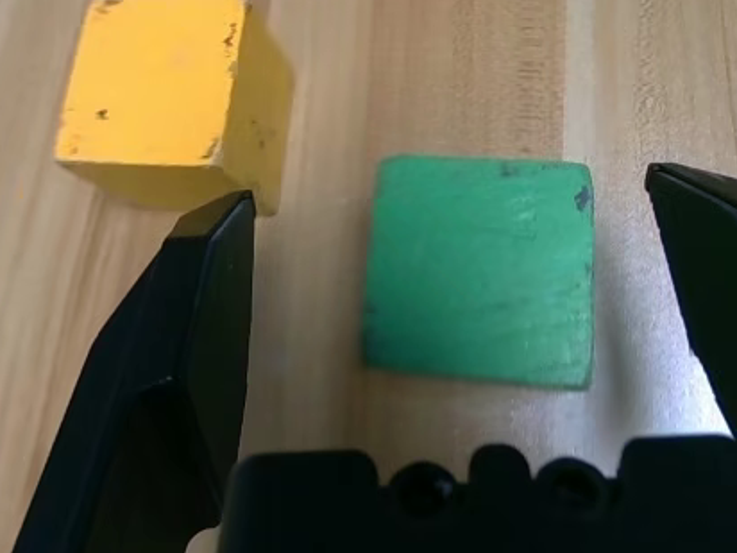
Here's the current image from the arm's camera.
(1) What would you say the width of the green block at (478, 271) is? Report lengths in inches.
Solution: approx. 1.6 inches
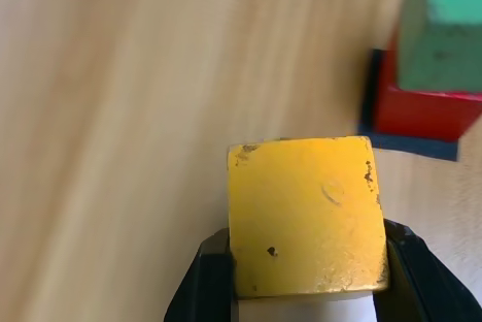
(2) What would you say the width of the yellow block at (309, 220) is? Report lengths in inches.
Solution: approx. 1.6 inches
